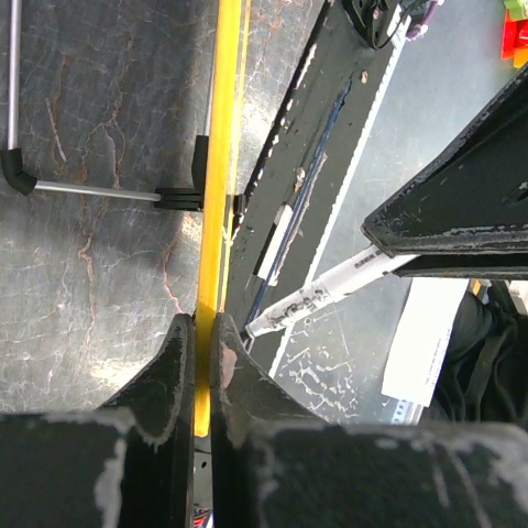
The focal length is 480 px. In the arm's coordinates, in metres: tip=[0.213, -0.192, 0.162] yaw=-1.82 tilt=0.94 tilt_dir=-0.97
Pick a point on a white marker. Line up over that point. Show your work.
White marker: at (369, 264)
Going straight down, the gripper lands at: (15, 251)
Error right in the image ≈ 0.035 m
Error up in the image ≈ 0.019 m, ignoring height (the point only appears below the landing spot because of the viewpoint)
Image right, in the arm's axes = (cos(yaw), sin(yaw)) = (cos(-1.82), sin(-1.82)) = (-0.247, -0.969)
Image up, in the arm's axes = (-sin(yaw), cos(yaw)) = (0.969, -0.247)
Move = error right * image right + error up * image up = 0.035 * (-0.247, -0.969) + 0.019 * (0.969, -0.247) = (0.010, -0.039) m
Goal = tip + move = (0.213, -0.192) + (0.010, -0.039) = (0.223, -0.231) m
Length of the move = sqrt(0.010^2 + (-0.039)^2) = 0.040 m
Lined up before the move (within 0.02 m)? 0.040 >= 0.02, so no
